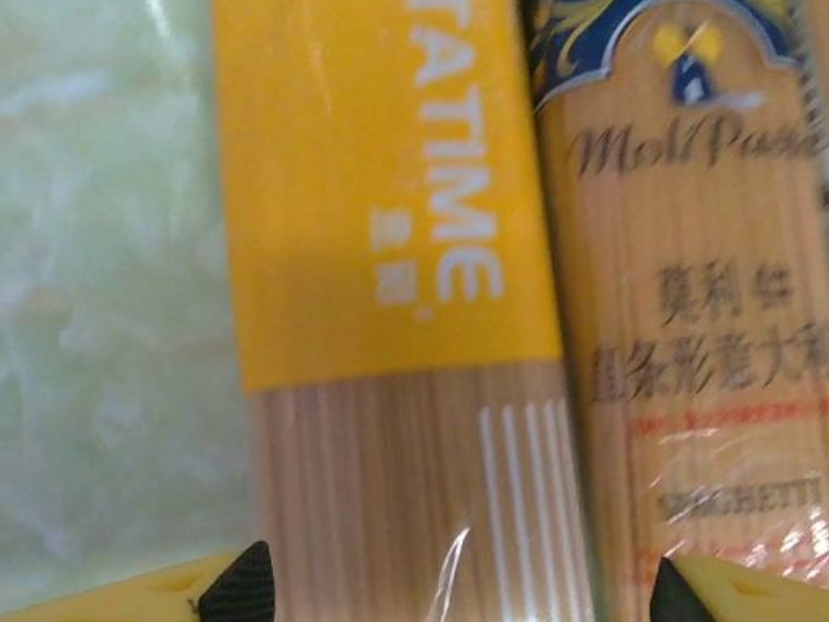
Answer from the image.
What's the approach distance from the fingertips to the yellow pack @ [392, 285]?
65 millimeters

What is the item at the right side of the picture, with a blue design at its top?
A pack of spaghetti

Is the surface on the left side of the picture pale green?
Yes, the surface on the left is pale green.

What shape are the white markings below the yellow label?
They are long, straight, parallel stripes.

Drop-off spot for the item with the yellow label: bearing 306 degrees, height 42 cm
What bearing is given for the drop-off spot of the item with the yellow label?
The bearing given is 306 degrees.

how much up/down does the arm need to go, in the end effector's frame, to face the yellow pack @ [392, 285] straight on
up by 14 millimeters

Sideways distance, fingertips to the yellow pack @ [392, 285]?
left by 17 millimeters

